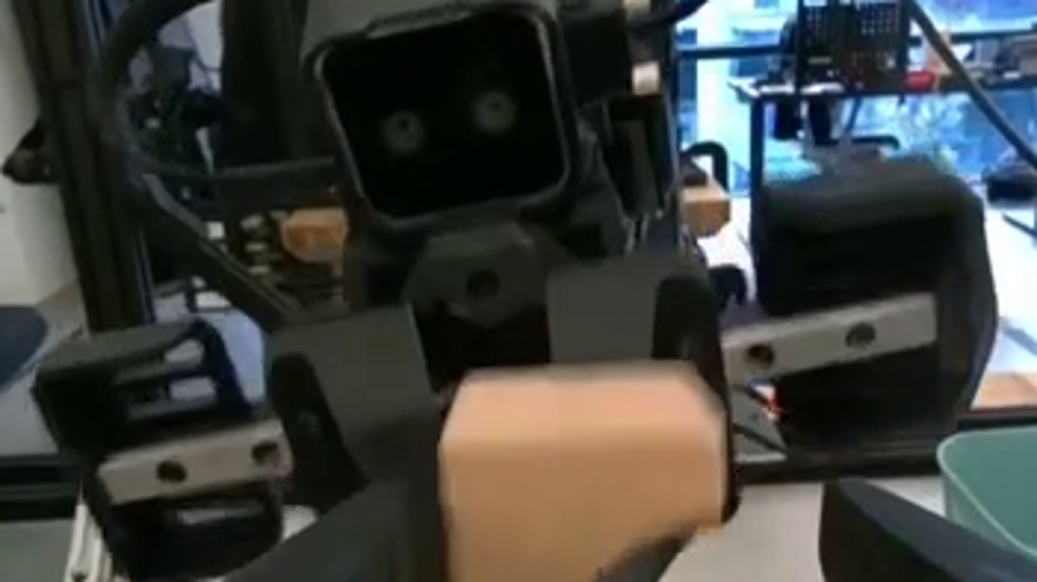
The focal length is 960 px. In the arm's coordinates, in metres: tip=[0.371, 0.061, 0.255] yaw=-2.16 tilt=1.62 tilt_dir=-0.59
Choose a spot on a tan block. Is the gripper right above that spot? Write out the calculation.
Tan block: pixel (571, 524)
Spot straight below the gripper: (640, 529)
Offset right in the picture ~ -0.009 m
Offset up in the picture ~ 0.000 m
Picture right, in the arm's axes = (cos(yaw), sin(yaw)) = (cos(-2.16), sin(-2.16)) = (-0.556, -0.831)
Picture up, in the arm's axes = (-sin(yaw), cos(yaw)) = (0.831, -0.556)
Move = offset right * picture right + offset up * picture up = -0.009 * (-0.556, -0.831) + 0.000 * (0.831, -0.556) = (0.005, 0.007) m
New position = tip + move = (0.371, 0.061) + (0.005, 0.007) = (0.376, 0.068) m
Distance to move = sqrt(0.005**2 + 0.007**2) = 0.009 m
Lined up (within 0.02 m)? 0.009 < 0.02, so yes
